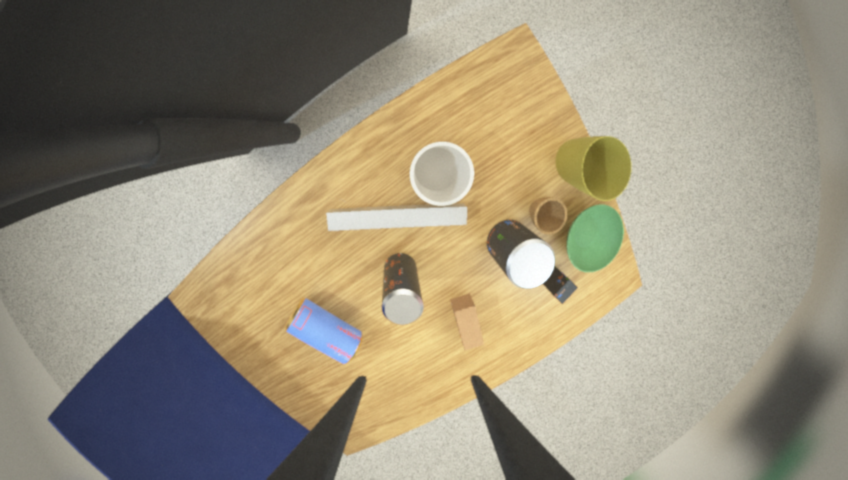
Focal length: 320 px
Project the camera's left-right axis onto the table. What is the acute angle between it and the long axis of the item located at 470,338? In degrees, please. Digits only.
75
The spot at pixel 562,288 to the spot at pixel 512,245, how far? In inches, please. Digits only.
6
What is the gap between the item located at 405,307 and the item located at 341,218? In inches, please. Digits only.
2
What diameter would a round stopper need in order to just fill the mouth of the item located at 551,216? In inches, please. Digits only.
2
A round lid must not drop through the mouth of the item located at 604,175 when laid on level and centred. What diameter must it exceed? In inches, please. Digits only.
4
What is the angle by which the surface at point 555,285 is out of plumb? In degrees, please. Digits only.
1
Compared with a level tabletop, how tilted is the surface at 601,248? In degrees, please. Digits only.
38
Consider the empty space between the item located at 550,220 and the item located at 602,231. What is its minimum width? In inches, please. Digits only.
1
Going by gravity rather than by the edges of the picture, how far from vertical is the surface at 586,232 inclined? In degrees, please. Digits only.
90
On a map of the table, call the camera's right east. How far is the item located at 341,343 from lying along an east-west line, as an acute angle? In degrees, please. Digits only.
37
